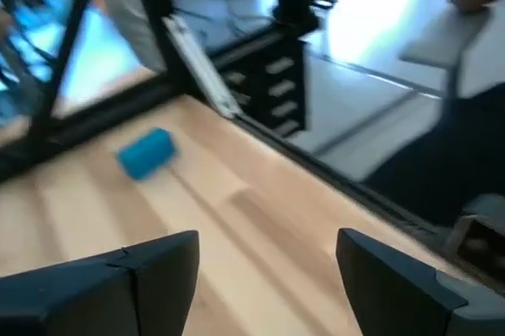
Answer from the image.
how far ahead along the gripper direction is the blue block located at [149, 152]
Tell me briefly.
About 26.2 centimeters, forward only.

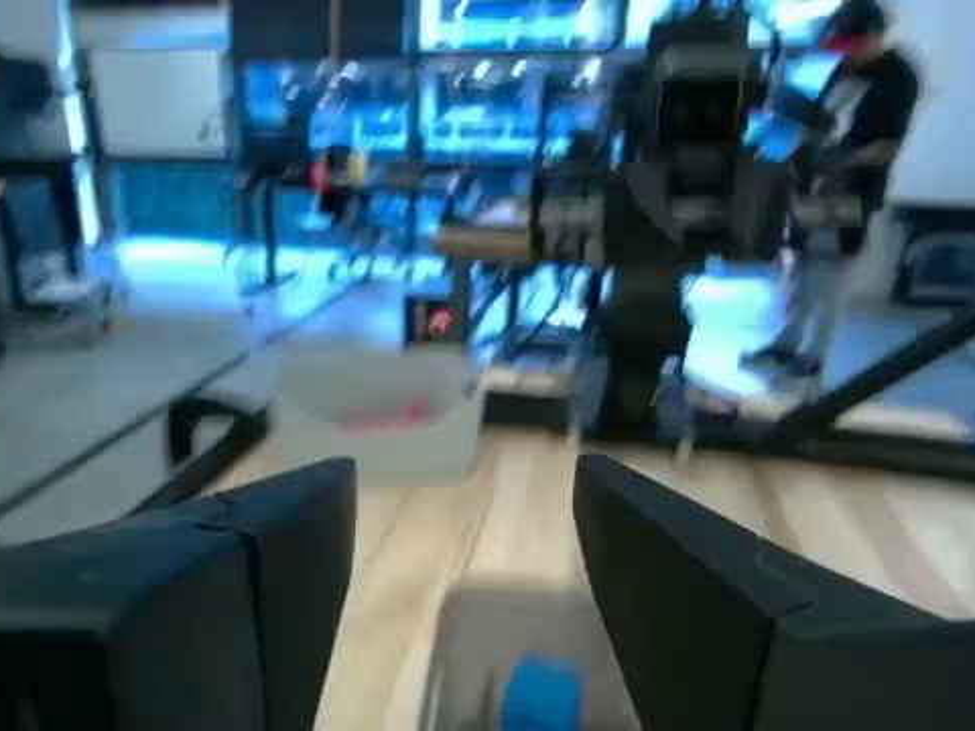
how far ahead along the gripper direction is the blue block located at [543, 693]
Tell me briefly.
About 12.8 centimeters, forward only.

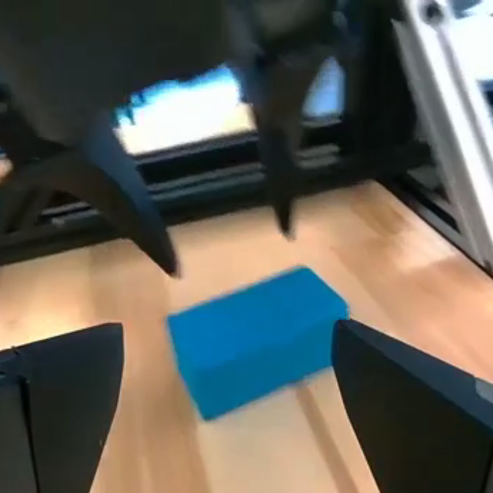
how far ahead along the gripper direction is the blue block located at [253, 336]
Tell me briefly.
About 3.8 centimeters, forward only.

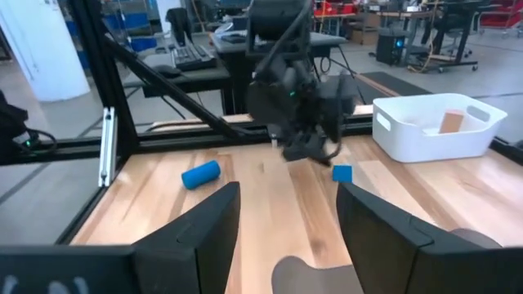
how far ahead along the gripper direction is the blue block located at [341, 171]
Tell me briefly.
About 31.1 centimeters, forward only.

